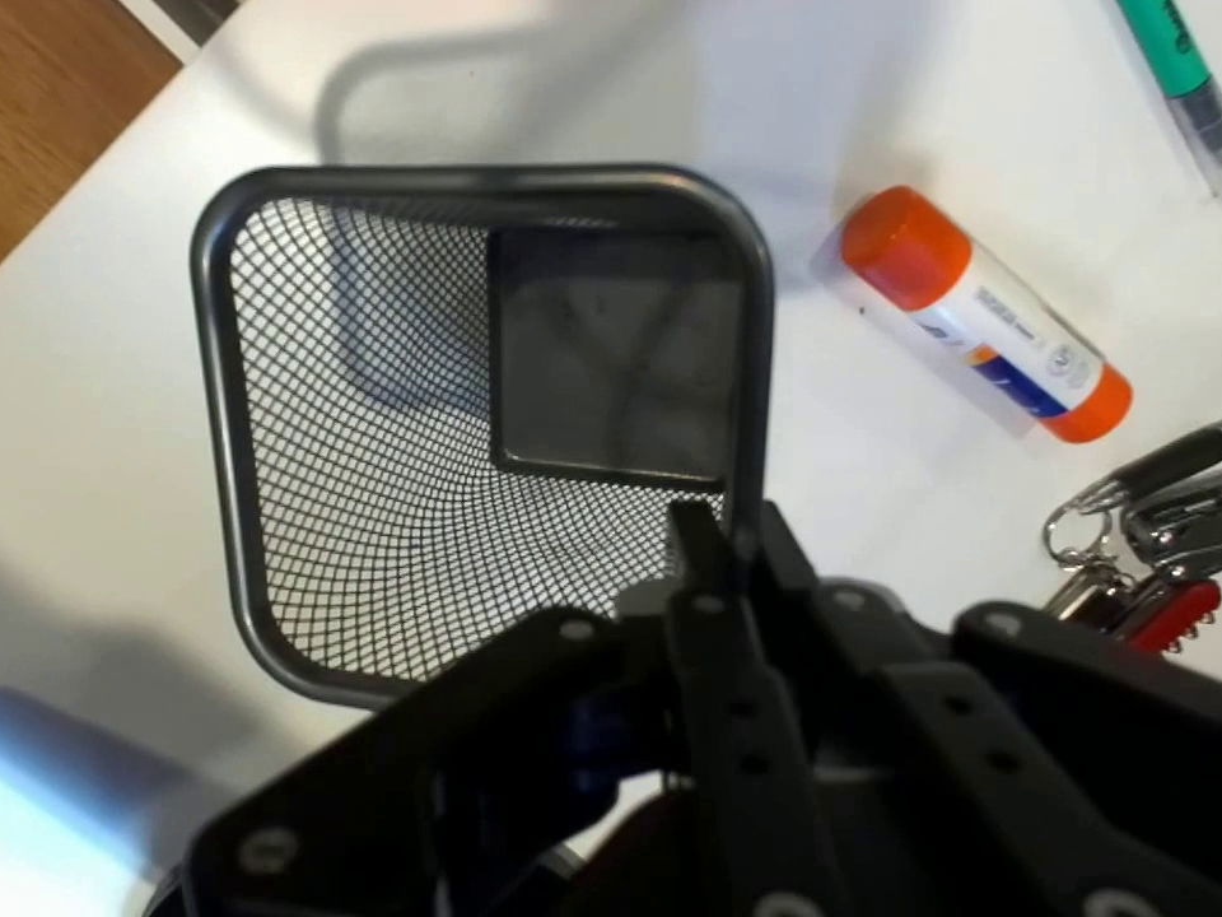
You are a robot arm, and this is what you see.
The basket — depth?
(a) 24.4 centimetres (b) 106.3 centimetres (c) 51.0 centimetres (d) 11.7 centimetres
-> (a)
The length of the glue stick is what?
(a) 6.8 centimetres (b) 10.6 centimetres
-> (b)
If I drew a straight line from the glue stick located at column 913, row 256 to the basket located at column 483, row 329, how long would it be?
(a) 7.7 centimetres (b) 18.6 centimetres (c) 12.0 centimetres (d) 28.9 centimetres
-> (c)
